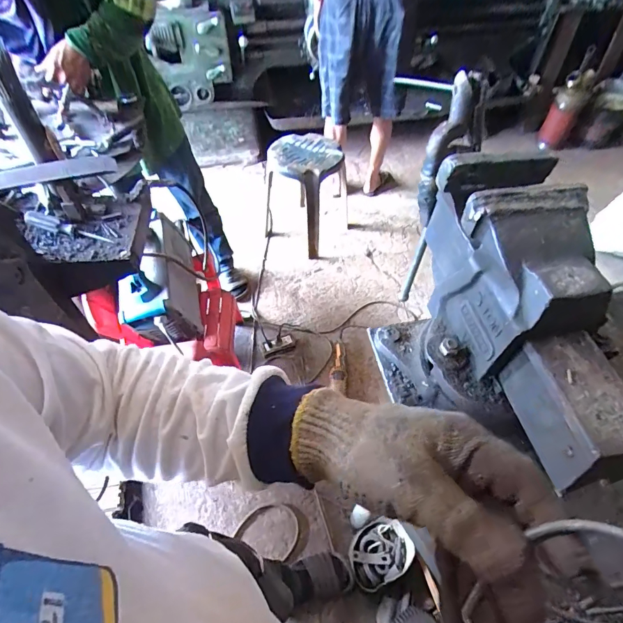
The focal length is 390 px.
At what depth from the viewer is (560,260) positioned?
1.169 ft

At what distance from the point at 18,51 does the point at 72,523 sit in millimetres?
1106

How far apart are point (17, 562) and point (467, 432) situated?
0.709ft

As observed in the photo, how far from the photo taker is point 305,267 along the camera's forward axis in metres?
1.864

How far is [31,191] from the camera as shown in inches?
31.80

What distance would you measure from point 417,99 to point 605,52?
119.4cm

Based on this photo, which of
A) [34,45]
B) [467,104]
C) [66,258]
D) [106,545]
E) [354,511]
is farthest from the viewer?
[354,511]

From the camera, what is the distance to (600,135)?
2268 millimetres

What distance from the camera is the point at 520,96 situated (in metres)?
2.255

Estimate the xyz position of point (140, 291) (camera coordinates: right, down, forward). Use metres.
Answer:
(-0.485, -0.056, 1.119)

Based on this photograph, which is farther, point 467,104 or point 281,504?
point 281,504

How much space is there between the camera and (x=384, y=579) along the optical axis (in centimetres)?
102.9

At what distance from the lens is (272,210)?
202.1cm

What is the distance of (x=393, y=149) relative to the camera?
7.122 feet

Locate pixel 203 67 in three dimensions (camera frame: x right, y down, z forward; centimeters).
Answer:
(-48.5, -110.0, 177.7)

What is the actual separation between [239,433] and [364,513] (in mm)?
997

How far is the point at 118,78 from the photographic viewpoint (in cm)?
102.7

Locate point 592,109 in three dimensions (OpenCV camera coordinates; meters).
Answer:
(1.573, -1.133, 2.207)

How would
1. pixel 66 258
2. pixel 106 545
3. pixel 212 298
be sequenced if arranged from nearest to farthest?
pixel 106 545 → pixel 66 258 → pixel 212 298

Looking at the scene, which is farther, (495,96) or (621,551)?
(495,96)

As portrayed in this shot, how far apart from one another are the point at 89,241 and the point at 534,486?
2.765 feet

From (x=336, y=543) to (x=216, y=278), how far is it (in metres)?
0.966
